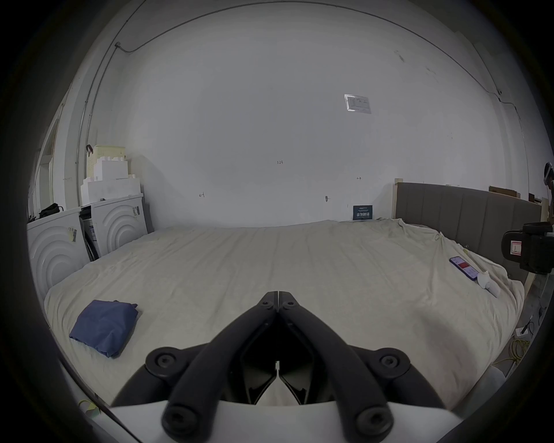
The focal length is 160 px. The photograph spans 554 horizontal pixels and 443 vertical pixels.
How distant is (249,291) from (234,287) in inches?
2.01

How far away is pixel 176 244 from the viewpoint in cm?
82.5

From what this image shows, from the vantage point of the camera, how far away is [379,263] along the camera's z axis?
52.6 centimetres

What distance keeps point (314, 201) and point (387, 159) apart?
0.740m

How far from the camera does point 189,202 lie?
1239 mm

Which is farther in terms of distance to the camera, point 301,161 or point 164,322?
point 301,161

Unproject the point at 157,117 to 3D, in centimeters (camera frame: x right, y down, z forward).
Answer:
(-112.7, -97.9, 104.9)

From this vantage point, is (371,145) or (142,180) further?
(142,180)

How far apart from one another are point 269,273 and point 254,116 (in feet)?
3.673

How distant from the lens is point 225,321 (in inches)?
12.96

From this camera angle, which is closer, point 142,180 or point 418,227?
point 418,227

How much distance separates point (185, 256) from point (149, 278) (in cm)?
21.9

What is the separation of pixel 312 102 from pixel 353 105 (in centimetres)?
34.6

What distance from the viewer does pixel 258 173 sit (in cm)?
117.2

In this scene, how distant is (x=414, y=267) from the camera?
0.448 metres

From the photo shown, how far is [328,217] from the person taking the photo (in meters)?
1.229

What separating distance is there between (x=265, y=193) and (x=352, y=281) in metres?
0.908

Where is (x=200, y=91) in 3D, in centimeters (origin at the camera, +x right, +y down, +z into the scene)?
(-65.9, -111.2, 99.5)

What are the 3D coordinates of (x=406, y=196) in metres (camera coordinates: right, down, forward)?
(0.929, -0.184, 0.931)

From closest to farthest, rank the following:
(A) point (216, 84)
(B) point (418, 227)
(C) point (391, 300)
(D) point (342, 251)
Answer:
(C) point (391, 300) → (D) point (342, 251) → (B) point (418, 227) → (A) point (216, 84)

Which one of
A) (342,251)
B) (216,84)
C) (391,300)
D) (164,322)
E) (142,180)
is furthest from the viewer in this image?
(142,180)

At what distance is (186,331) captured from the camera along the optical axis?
28.3cm

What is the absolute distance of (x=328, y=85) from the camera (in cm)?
97.2
